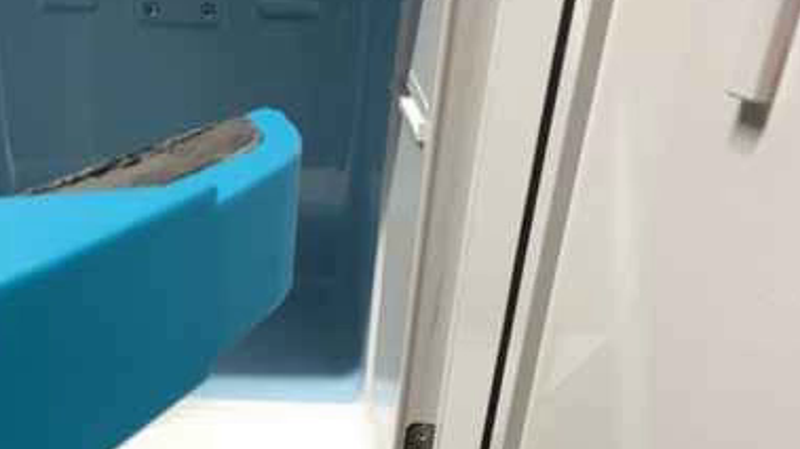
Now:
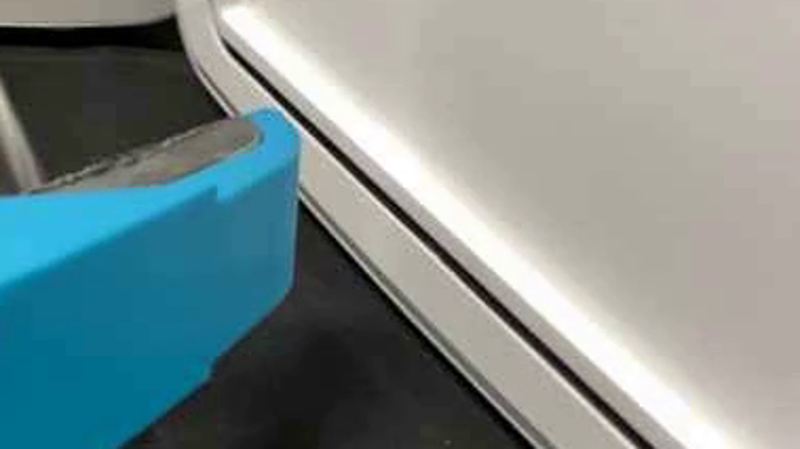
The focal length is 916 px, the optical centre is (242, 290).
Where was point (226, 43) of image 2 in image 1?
out of view
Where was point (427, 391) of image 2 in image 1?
out of view
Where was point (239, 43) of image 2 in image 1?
out of view
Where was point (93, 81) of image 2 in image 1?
out of view
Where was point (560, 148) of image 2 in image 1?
out of view
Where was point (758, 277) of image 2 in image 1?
out of view
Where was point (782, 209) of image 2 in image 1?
out of view
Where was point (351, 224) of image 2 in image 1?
out of view
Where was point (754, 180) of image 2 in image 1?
out of view
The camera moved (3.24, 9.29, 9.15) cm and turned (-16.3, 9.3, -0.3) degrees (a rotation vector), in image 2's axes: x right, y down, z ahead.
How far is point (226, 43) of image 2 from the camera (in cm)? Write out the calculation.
Match in image 1: out of view, so can't triangulate
Estimated depth ~ 26.9 cm
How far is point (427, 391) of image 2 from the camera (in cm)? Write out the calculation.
Match in image 1: out of view, so can't triangulate
Estimated depth ~ 20.7 cm
